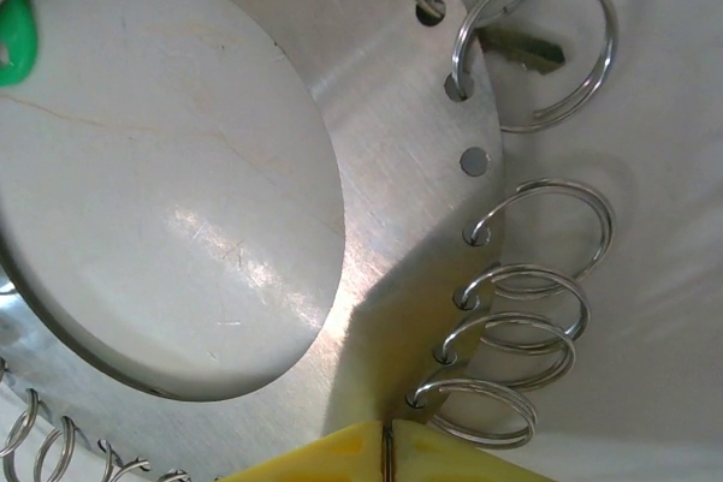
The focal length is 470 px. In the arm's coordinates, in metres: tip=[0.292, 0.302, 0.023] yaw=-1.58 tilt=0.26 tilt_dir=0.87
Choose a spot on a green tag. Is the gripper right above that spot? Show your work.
Green tag: at (22, 48)
Where the gripper would land: (396, 424)
Offset right in the picture: about -0.075 m
Offset up in the picture: about 0.074 m
Picture right, in the arm's axes = (cos(yaw), sin(yaw)) = (cos(-1.58), sin(-1.58)) = (-0.009, -1.000)
Picture up, in the arm's axes = (-sin(yaw), cos(yaw)) = (1.000, -0.009)
Move = offset right * picture right + offset up * picture up = -0.075 * (-0.009, -1.000) + 0.074 * (1.000, -0.009) = (0.075, 0.074) m
Goal = tip + move = (0.292, 0.302) + (0.075, 0.074) = (0.367, 0.376) m
Length of the move = sqrt(0.075^2 + 0.074^2) = 0.105 m
Lined up (within 0.02 m)? 0.105 >= 0.02, so no
